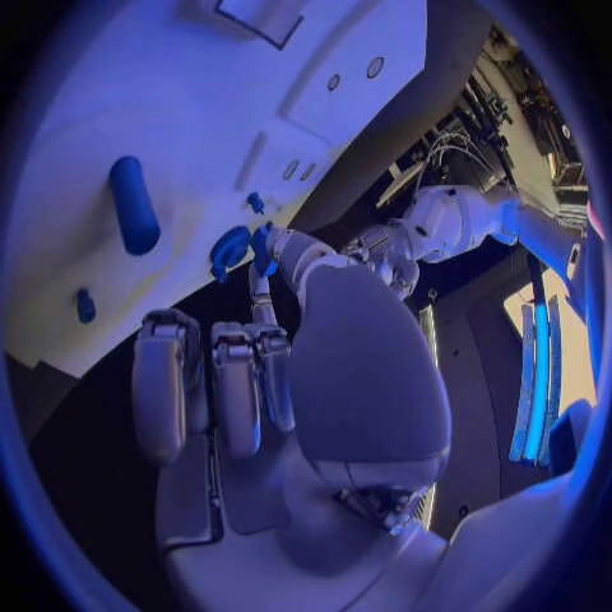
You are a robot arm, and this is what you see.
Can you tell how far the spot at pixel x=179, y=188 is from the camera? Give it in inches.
3.5 inches.
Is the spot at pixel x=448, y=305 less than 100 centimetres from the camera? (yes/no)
No.
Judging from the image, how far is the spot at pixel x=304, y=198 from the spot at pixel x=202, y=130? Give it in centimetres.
22.1 centimetres.
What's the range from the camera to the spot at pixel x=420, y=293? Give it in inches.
97.7 inches.
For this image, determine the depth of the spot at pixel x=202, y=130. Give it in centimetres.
7.0 centimetres.
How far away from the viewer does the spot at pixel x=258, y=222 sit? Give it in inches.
9.1 inches.
